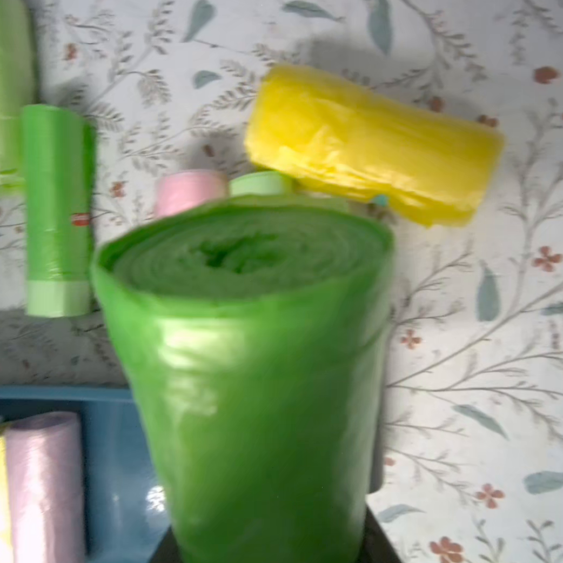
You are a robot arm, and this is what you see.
**Question:** how long is the yellow roll near (359, 145)
**Answer:** 13.0 cm

**Question:** Looking at this photo, what's the depth of the pink roll near (41, 440)?
**Answer:** 27.8 cm

